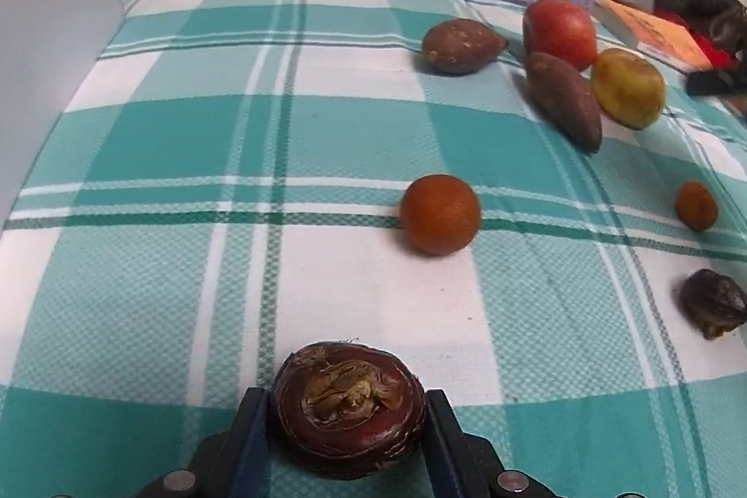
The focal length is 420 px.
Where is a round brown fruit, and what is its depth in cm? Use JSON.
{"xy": [441, 211], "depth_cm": 14.9}
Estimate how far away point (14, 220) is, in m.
0.162
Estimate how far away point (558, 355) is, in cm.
14.4
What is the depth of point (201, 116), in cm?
20.8
